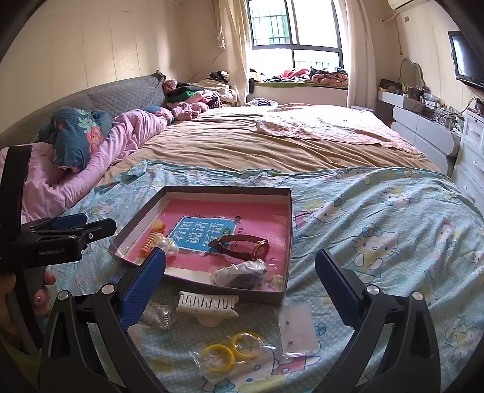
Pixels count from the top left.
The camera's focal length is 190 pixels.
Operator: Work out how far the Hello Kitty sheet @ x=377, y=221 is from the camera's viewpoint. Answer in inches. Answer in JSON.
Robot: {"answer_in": 10.6}
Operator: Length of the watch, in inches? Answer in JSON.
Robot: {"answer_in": 3.6}
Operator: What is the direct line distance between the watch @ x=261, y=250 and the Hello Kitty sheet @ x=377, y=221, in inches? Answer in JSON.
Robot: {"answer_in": 8.8}
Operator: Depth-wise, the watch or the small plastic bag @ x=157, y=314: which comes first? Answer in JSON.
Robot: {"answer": "small plastic bag"}
